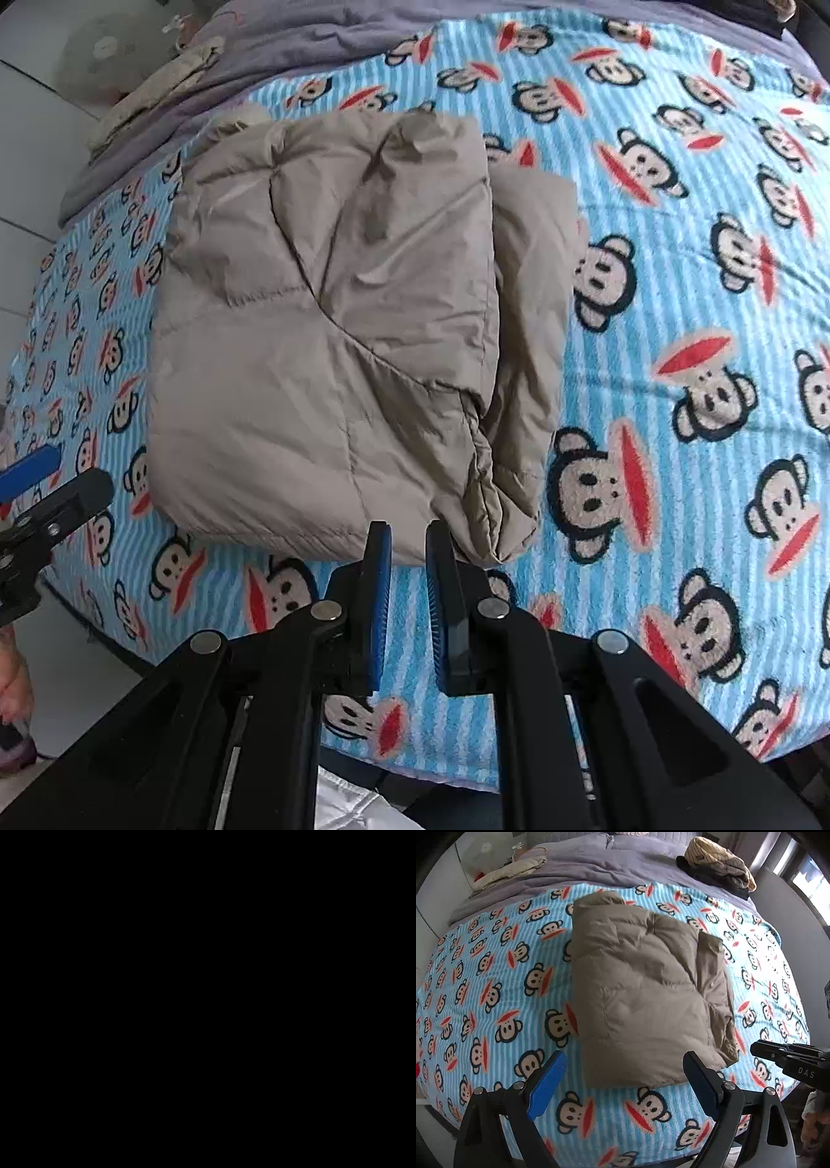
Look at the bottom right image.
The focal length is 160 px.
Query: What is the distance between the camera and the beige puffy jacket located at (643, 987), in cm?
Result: 19.0 cm from the camera.
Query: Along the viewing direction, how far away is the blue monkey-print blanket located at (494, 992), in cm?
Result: I'd estimate 27.2 cm.
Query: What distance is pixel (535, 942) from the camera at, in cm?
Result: The camera is 32.0 cm from pixel (535, 942).
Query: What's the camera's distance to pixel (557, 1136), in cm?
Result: Close to 18.2 cm.
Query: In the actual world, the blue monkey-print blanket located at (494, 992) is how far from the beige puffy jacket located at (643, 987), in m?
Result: Estimated: 0.329 m.
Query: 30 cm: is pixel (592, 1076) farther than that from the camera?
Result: No
